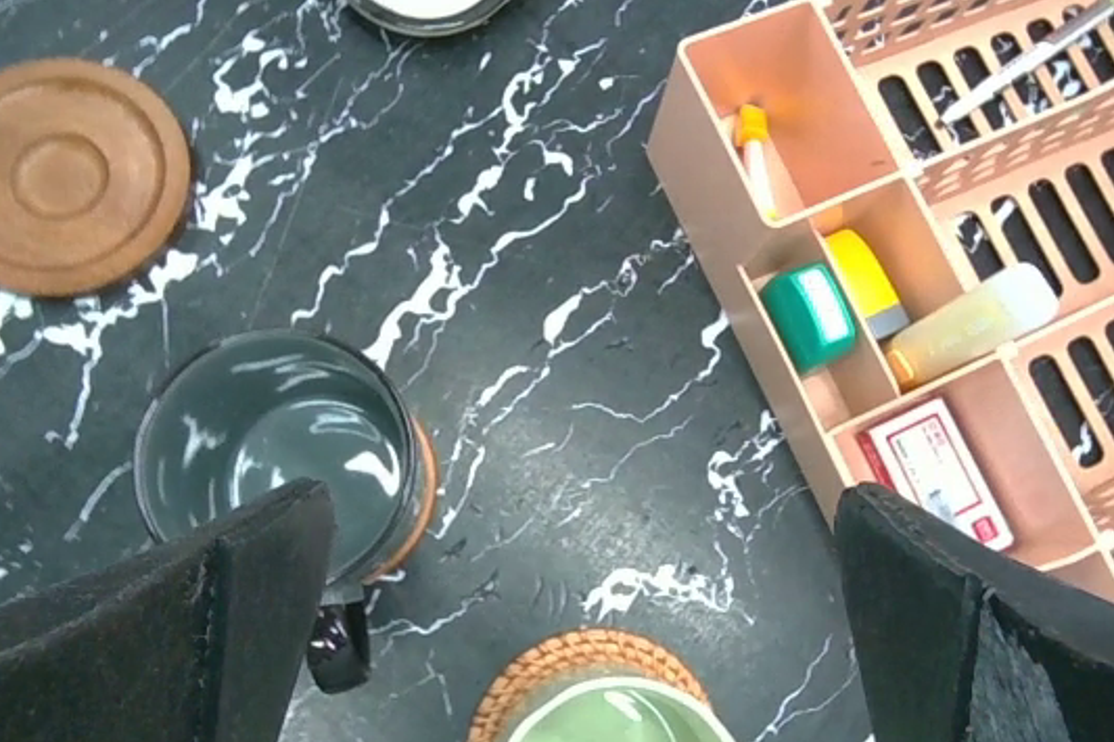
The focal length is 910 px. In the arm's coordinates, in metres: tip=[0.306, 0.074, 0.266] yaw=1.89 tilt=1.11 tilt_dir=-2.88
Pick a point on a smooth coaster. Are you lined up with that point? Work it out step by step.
Smooth coaster: at (55, 170)
Going straight down, the gripper lands at: (540, 568)
Gap right in the image: about -0.214 m
Gap up in the image: about 0.172 m
Image right, in the arm's axes = (cos(yaw), sin(yaw)) = (cos(1.89), sin(1.89)) = (-0.314, 0.949)
Image up, in the arm's axes = (-sin(yaw), cos(yaw)) = (-0.949, -0.314)
Move = gap right * image right + gap up * image up = -0.214 * (-0.314, 0.949) + 0.172 * (-0.949, -0.314) = (-0.096, -0.257) m
Target = tip + move = (0.306, 0.074) + (-0.096, -0.257) = (0.210, -0.183) m
Distance to move = sqrt((-0.096)^2 + (-0.257)^2) = 0.274 m
Lined up (within 0.02 m)? 0.274 >= 0.02, so no
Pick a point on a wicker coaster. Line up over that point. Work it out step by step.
Wicker coaster: at (596, 646)
Going straight down, the gripper lands at: (540, 568)
Gap right in the image: about 0.024 m
Gap up in the image: about -0.033 m
Image right, in the arm's axes = (cos(yaw), sin(yaw)) = (cos(1.89), sin(1.89)) = (-0.314, 0.949)
Image up, in the arm's axes = (-sin(yaw), cos(yaw)) = (-0.949, -0.314)
Move = gap right * image right + gap up * image up = 0.024 * (-0.314, 0.949) + (-0.033) * (-0.949, -0.314) = (0.024, 0.033) m
Target = tip + move = (0.306, 0.074) + (0.024, 0.033) = (0.330, 0.107) m
Distance to move = sqrt(0.024^2 + 0.033^2) = 0.041 m
Already lined up (within 0.02 m)? 0.041 >= 0.02, so no
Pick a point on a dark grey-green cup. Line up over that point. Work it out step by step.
Dark grey-green cup: at (276, 410)
Going straight down, the gripper lands at: (540, 568)
Gap right in the image: about -0.110 m
Gap up in the image: about 0.064 m
Image right, in the arm's axes = (cos(yaw), sin(yaw)) = (cos(1.89), sin(1.89)) = (-0.314, 0.949)
Image up, in the arm's axes = (-sin(yaw), cos(yaw)) = (-0.949, -0.314)
Move = gap right * image right + gap up * image up = -0.110 * (-0.314, 0.949) + 0.064 * (-0.949, -0.314) = (-0.026, -0.124) m
Target = tip + move = (0.306, 0.074) + (-0.026, -0.124) = (0.280, -0.050) m
Distance to move = sqrt((-0.026)^2 + (-0.124)^2) = 0.127 m
Already lined up (within 0.02 m)? 0.127 >= 0.02, so no
